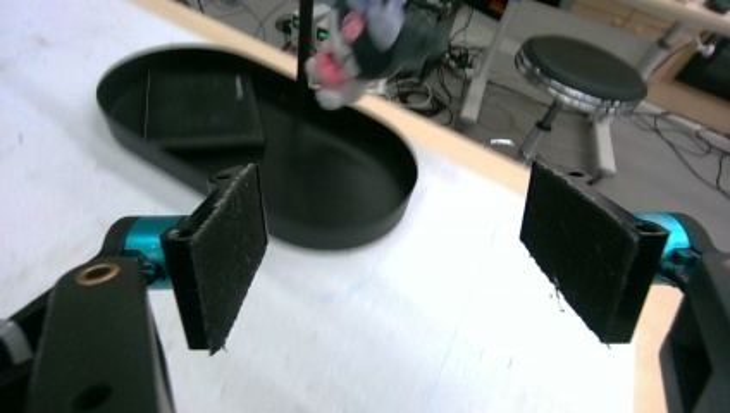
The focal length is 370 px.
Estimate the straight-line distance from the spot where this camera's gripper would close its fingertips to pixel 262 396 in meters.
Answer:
0.155

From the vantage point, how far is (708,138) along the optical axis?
1.815 meters

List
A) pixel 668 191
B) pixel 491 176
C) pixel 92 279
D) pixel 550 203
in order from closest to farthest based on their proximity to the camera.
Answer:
pixel 92 279, pixel 550 203, pixel 491 176, pixel 668 191

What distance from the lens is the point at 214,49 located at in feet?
1.258

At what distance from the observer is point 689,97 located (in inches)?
75.42

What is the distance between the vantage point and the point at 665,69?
1901 mm

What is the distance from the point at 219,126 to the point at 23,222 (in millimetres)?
154

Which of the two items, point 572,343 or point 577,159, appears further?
point 577,159

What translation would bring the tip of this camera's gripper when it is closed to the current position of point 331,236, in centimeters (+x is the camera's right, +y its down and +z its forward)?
(-3.2, 1.2, 15.3)

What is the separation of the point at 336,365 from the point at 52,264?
0.195 meters

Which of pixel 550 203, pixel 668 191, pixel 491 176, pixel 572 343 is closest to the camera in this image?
pixel 550 203

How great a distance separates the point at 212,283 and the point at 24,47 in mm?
475

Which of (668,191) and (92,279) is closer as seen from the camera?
(92,279)

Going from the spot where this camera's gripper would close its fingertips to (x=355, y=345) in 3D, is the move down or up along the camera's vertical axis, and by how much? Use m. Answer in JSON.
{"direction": "down", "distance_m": 0.080}

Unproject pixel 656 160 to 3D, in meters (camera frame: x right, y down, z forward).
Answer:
(1.263, -0.201, 1.595)

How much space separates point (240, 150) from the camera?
13.00 inches

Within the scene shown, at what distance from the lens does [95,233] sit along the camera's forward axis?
10.21 inches

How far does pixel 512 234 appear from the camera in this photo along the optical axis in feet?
1.071

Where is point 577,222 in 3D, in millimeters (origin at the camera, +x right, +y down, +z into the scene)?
(51, 4, 89)

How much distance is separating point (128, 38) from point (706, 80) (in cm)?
249.1

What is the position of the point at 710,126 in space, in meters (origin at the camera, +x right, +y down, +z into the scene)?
(1.801, -0.421, 1.928)

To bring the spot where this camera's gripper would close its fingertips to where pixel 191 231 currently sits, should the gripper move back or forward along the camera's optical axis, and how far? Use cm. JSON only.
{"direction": "back", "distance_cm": 3.8}

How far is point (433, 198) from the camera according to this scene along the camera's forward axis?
1.110ft

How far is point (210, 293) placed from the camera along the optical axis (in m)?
0.078

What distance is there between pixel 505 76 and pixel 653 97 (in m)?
0.831

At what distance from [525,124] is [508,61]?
1.984 ft
